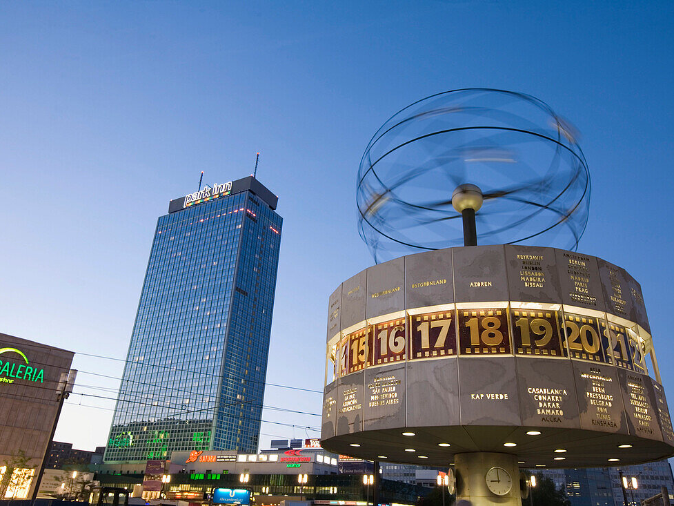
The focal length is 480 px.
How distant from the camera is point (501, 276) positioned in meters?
16.9

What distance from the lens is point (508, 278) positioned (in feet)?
55.2

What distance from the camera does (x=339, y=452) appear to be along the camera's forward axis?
21439mm

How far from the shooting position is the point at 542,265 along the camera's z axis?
674 inches

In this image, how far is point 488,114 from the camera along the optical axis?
18.8m

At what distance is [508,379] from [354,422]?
5609mm

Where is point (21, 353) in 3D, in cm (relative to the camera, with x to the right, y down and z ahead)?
(-3576, 1144, 5485)

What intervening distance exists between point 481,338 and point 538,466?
14178mm

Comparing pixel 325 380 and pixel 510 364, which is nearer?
pixel 510 364

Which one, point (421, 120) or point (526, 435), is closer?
point (526, 435)

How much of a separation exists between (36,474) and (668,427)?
6041 cm

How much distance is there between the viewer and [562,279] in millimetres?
16886

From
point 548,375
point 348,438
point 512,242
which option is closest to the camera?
point 548,375

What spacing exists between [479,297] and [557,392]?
382 cm

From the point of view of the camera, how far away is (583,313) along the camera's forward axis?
16563mm

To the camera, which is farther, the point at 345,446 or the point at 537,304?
the point at 345,446

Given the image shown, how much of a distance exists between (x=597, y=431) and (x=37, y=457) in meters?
59.1

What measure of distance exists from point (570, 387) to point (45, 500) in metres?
31.1

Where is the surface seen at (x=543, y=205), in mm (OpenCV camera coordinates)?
(9203, -2115, 21054)

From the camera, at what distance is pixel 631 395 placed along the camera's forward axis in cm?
1575

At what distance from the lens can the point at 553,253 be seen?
17419 millimetres

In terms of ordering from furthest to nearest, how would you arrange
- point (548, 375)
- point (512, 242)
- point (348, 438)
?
point (512, 242) → point (348, 438) → point (548, 375)

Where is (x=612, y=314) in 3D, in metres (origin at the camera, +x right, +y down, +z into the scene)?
(9.86, 2.19, 16.87)
